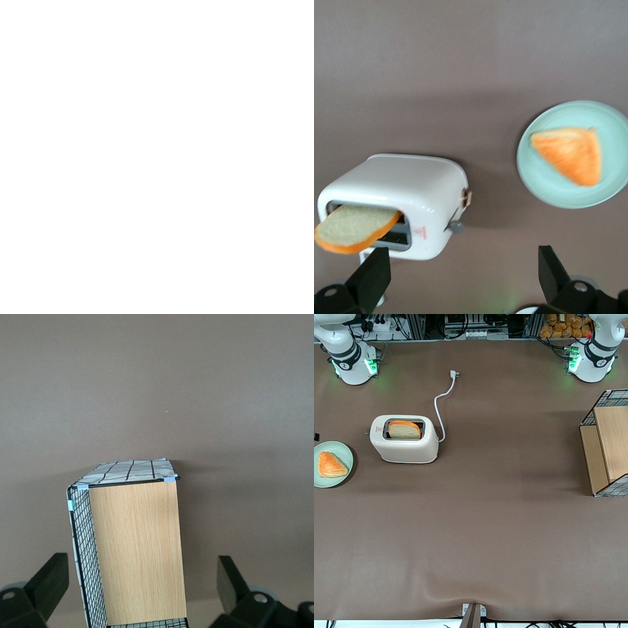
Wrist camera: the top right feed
1. How would you describe where the orange pastry @ column 571, row 154 is, relative to the fingers, on all three gripper axes?
You'd move 16cm to the right, 3cm up and 27cm forward.
2. What's the distance to the bread slice @ column 352, row 228 from the camera position?
Roughly 37cm from the viewpoint.
3. How far is the cream-white toaster @ column 401, row 190 beyond where the jaws currently end, along the gripper axis?
Looks like 24cm.
